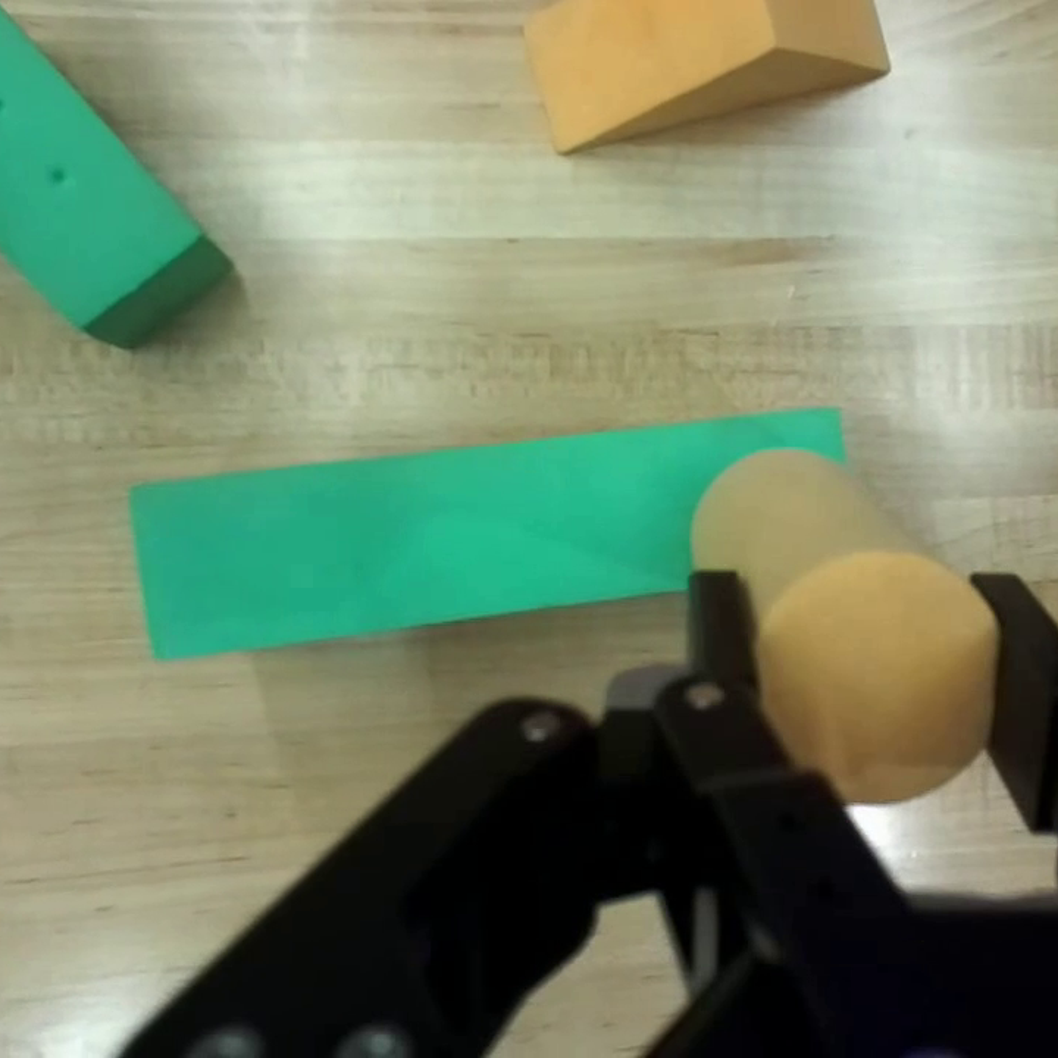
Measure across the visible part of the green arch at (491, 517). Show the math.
Real size: about 3.6 cm
Edges: (483, 447), (504, 614)
Apparent size = sqrt((504 - 483)^2 + (614 - 447)^2) = 168 px
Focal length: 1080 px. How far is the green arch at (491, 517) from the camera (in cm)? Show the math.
Depth = focal length * real size / apparent size = 1080 * 3.6 / 168 = 23.1 cm
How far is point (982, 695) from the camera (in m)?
0.15
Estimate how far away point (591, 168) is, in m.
0.30
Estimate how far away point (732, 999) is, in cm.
8.4
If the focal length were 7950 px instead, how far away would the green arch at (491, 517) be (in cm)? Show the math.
Depth = focal length * real size / apparent size = 7950 * 3.6 / 168 = 170.4 cm
